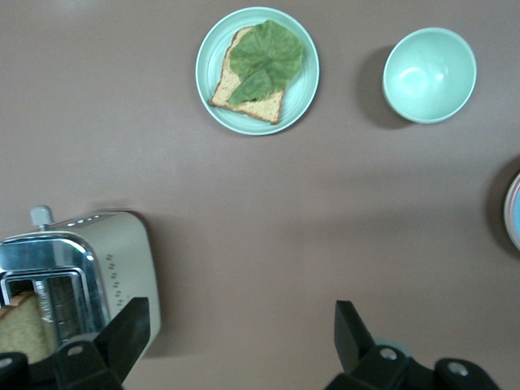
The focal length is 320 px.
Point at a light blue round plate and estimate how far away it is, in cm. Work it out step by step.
Location: (301, 93)
Opposite edges: (196, 71), (318, 71)
Span in the image = 318 - 196 = 122 px
Physical span ≈ 19.8 cm
Distance from the camera = focal length × physical span / span in the image = 320 × 19.8 / 122 = 51.9 cm
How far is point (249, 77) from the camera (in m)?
0.491
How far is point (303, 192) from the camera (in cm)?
54.4
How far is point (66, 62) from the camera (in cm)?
53.5
